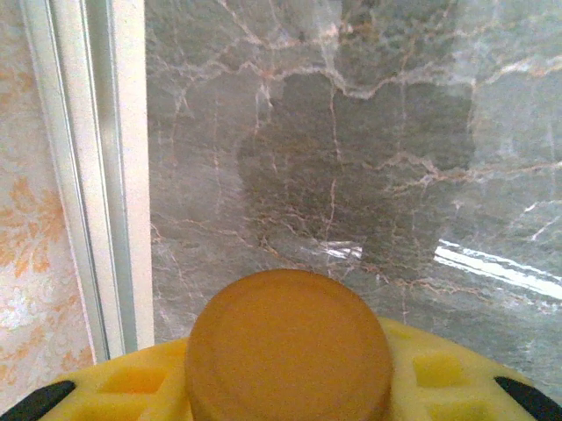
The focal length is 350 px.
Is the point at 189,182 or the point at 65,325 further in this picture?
the point at 65,325

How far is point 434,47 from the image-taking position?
67 millimetres

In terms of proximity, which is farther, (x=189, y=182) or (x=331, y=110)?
(x=189, y=182)

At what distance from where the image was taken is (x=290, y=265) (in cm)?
10.6

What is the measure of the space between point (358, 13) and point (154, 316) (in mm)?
126

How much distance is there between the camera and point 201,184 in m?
0.098

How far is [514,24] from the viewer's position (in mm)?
62

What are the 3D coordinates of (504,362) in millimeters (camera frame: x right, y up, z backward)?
(71, -47, -106)

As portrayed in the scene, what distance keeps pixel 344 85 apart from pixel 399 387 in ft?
0.197

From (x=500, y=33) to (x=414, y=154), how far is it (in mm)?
27

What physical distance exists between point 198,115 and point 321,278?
0.164 feet

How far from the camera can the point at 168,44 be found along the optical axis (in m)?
0.079

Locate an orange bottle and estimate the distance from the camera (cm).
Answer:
[289,346], 6.5 cm

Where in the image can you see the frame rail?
[123,175]

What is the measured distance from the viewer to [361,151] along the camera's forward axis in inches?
3.20

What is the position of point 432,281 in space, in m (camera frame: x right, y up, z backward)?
(0.044, -0.020, -0.096)

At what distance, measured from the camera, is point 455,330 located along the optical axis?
0.341 feet

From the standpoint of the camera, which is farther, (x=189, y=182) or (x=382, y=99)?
(x=189, y=182)

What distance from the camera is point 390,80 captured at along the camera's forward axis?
72 millimetres
